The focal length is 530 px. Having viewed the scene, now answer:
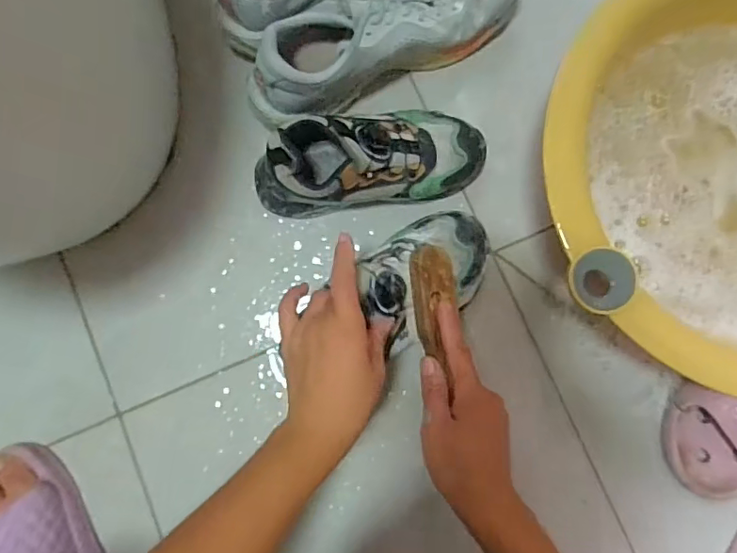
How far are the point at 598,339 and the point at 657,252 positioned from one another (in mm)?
99

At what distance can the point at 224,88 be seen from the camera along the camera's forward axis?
1.756 feet

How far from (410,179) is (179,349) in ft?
0.912

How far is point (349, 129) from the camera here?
44.8 cm

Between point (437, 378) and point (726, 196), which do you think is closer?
point (437, 378)

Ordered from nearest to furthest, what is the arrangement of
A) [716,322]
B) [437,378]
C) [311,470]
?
[311,470] < [437,378] < [716,322]

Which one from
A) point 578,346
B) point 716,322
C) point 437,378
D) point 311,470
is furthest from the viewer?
point 578,346

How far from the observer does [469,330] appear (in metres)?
0.513

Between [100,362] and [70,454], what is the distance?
0.089 metres

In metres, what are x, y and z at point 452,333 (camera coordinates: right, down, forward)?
(0.067, 0.045, 0.425)

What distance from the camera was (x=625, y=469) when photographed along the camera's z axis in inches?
20.00

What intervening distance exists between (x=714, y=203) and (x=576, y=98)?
181 mm

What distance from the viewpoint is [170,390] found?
20.24 inches

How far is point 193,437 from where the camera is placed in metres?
0.511

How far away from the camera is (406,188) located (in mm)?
492

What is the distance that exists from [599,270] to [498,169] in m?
0.179

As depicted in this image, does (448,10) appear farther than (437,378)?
Yes

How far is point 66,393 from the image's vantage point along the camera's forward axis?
50.9cm

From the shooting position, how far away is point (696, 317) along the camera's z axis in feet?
1.523

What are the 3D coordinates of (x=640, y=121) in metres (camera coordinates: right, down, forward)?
(0.247, -0.141, 0.479)

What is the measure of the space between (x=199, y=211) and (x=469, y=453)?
1.142 feet

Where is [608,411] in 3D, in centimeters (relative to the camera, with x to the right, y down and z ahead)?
(22.8, 12.7, 51.1)

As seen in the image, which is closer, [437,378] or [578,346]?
[437,378]
